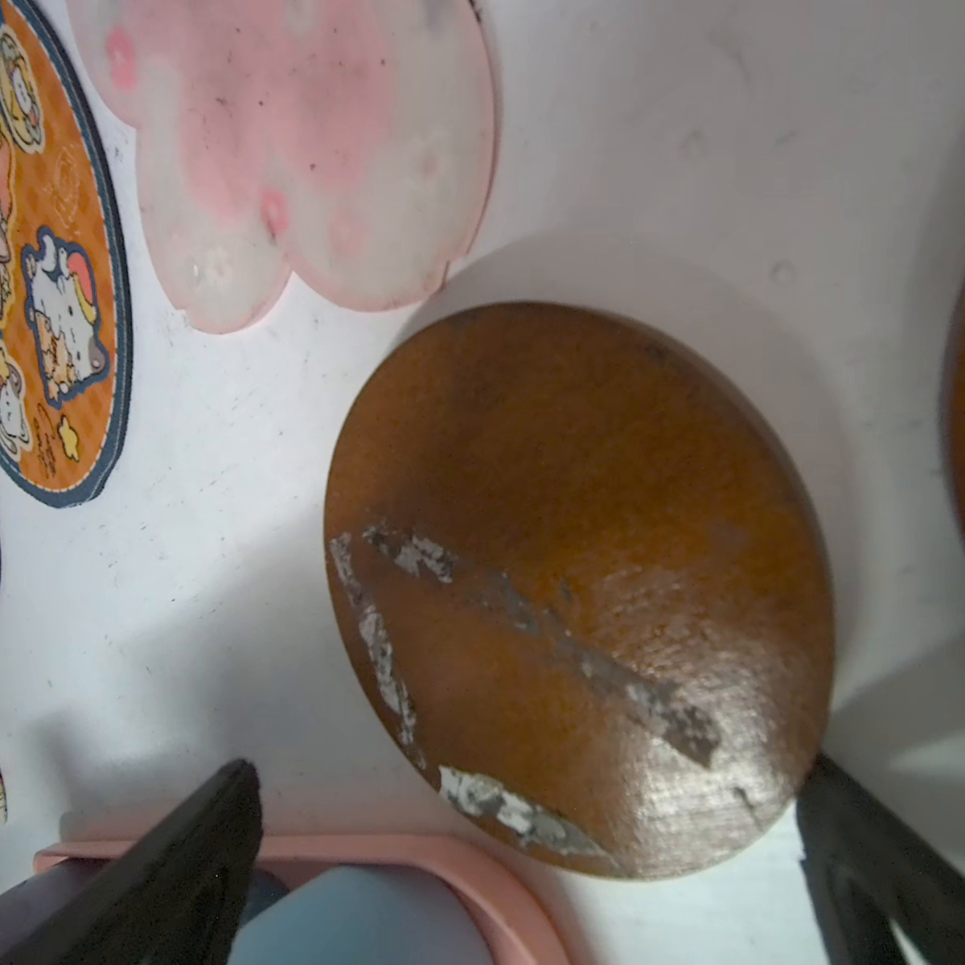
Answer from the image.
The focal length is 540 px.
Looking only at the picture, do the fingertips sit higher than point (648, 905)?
Yes.
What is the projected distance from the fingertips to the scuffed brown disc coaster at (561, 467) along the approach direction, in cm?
2.5 centimeters.
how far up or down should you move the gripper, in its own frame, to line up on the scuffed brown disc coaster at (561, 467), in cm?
Up by 4.6 centimeters.
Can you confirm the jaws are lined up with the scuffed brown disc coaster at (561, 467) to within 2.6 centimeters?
No.
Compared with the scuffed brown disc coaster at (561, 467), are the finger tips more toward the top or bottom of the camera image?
Bottom.
